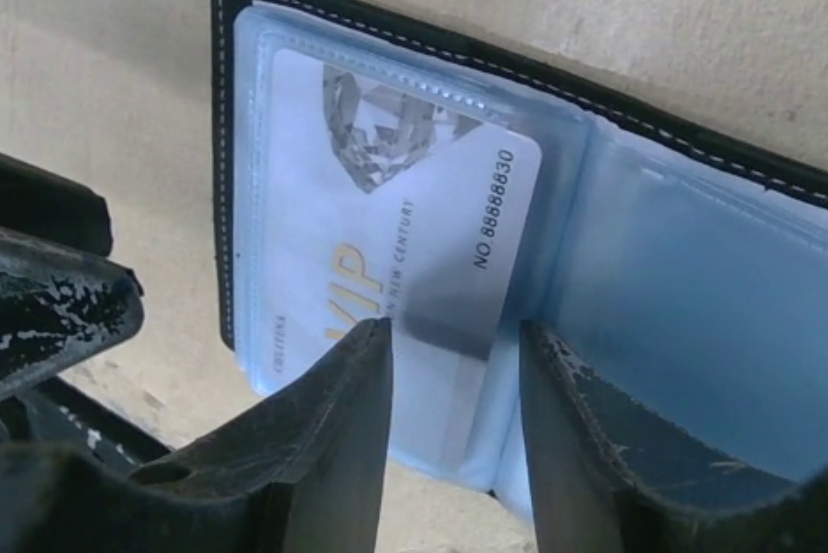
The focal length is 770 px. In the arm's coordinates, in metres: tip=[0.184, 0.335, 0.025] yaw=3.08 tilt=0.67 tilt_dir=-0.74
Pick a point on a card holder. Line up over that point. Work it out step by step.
Card holder: at (461, 196)
Going straight down, the gripper lands at: (462, 335)
Gap right in the picture ≈ 0.001 m
Gap up in the picture ≈ 0.031 m
Picture right, in the arm's axes = (cos(yaw), sin(yaw)) = (cos(3.08), sin(3.08)) = (-0.998, 0.062)
Picture up, in the arm's axes = (-sin(yaw), cos(yaw)) = (-0.062, -0.998)
Move = gap right × picture right + gap up × picture up = 0.001 × (-0.998, 0.062) + 0.031 × (-0.062, -0.998) = (-0.003, -0.031) m
Goal = tip + move = (0.184, 0.335) + (-0.003, -0.031) = (0.181, 0.304) m
Length of the move = √((-0.003)² + (-0.031)²) = 0.031 m
Lined up before moving (within 0.02 m)? 0.031 ≥ 0.02, so no
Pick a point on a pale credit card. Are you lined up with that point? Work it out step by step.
Pale credit card: at (399, 179)
Going straight down, the gripper lands at: (462, 335)
Gap right in the picture ≈ -0.012 m
Gap up in the picture ≈ 0.032 m
Picture right, in the arm's axes = (cos(yaw), sin(yaw)) = (cos(3.08), sin(3.08)) = (-0.998, 0.062)
Picture up, in the arm's axes = (-sin(yaw), cos(yaw)) = (-0.062, -0.998)
Move = gap right × picture right + gap up × picture up = -0.012 × (-0.998, 0.062) + 0.032 × (-0.062, -0.998) = (0.010, -0.033) m
Goal = tip + move = (0.184, 0.335) + (0.010, -0.033) = (0.194, 0.302) m
Length of the move = √(0.010² + (-0.033)²) = 0.034 m
Lined up (within 0.02 m)? 0.034 ≥ 0.02, so no
